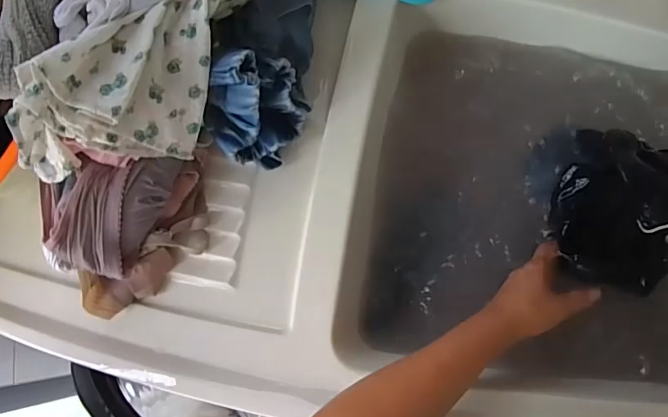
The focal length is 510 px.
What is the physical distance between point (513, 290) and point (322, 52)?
1.061 feet

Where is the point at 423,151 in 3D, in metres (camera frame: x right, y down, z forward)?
(0.100, -0.064, 0.560)

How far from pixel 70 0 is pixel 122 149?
151 millimetres

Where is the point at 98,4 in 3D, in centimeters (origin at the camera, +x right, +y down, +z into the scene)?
(-22.0, -18.3, 39.4)

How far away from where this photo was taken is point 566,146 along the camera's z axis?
1.742 ft

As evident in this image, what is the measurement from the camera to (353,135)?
506mm

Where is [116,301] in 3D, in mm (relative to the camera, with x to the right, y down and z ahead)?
(-235, 91, 495)

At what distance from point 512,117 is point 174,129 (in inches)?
14.50

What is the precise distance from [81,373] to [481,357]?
684mm

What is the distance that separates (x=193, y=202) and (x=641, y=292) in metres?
0.498

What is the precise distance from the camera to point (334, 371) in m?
0.464

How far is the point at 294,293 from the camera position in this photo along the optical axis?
0.488 meters

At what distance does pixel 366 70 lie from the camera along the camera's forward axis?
517 millimetres

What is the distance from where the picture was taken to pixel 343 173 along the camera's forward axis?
0.500 metres

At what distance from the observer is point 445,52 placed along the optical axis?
1.884 feet

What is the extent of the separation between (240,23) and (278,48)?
0.166 feet

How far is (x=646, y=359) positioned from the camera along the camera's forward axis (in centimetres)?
45.7

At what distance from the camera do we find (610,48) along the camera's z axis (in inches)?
20.26
